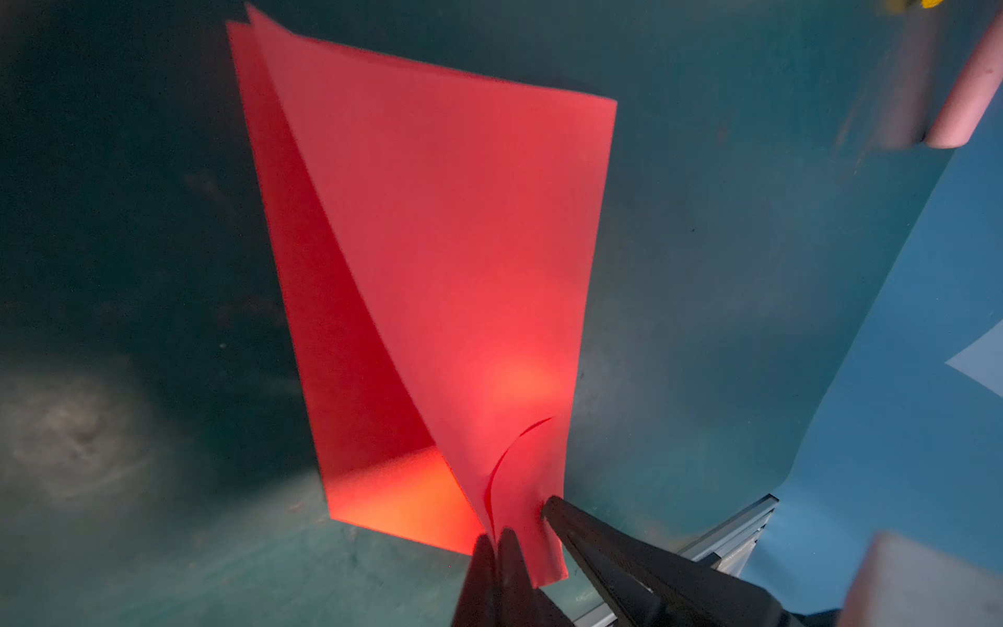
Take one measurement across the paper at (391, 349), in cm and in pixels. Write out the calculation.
Actual span ≈ 12.3 cm
Edges: (373, 529), (422, 64)
Span in the image = √((422 - 373)² + (529 - 64)²) = 468 px
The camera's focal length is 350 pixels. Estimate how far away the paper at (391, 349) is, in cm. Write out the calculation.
Distance from the camera = focal length · actual span / span in the image = 350 · 12.3 / 468 = 9.2 cm
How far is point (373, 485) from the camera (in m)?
0.107
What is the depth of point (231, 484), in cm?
8.7
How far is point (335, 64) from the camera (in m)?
0.069
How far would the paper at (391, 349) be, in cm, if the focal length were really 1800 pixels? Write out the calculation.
Distance from the camera = focal length · actual span / span in the image = 1800 · 12.3 / 468 = 47.3 cm
